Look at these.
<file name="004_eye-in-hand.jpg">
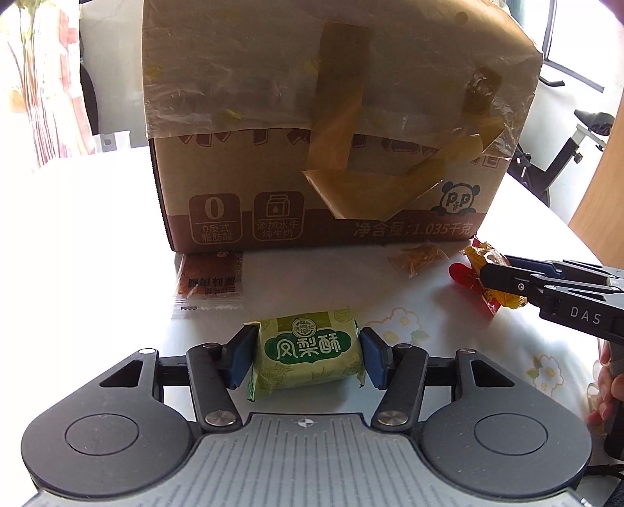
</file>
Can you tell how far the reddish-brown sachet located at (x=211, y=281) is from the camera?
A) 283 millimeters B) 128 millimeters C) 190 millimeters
C)
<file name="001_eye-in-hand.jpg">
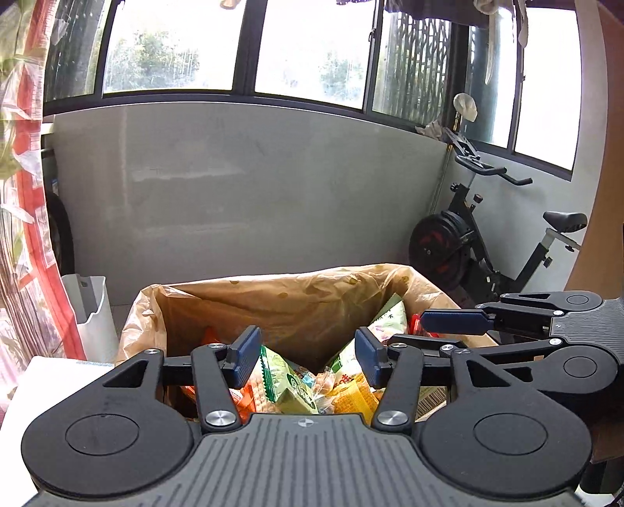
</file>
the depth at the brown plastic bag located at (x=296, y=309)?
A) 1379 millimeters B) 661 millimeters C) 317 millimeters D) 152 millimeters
C)
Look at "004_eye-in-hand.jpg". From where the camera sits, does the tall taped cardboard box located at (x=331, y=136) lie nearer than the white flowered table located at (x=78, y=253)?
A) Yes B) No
A)
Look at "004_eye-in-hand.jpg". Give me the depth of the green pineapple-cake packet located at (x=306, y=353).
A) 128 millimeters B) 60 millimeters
A)
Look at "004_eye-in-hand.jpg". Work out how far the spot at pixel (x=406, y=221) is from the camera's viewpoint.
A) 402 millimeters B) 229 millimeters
B)
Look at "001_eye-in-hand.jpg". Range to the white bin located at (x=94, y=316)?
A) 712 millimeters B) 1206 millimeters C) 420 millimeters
A)
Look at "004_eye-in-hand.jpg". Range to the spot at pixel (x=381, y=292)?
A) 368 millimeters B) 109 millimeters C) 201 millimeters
C)
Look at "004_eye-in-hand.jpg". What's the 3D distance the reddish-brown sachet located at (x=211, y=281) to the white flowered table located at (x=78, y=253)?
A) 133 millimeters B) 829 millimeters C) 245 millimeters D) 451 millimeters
A)
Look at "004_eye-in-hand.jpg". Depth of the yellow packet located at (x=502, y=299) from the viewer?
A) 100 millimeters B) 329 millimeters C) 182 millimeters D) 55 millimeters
C)
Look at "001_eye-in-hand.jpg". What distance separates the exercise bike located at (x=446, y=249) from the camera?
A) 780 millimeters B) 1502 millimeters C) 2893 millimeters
B)
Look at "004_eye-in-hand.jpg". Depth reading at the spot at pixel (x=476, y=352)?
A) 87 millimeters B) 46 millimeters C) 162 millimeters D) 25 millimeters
A)
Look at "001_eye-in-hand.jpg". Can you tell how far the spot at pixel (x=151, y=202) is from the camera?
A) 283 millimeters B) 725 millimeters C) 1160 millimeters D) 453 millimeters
C)
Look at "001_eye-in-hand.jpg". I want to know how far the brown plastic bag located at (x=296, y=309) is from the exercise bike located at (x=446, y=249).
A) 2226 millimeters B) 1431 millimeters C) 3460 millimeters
B)
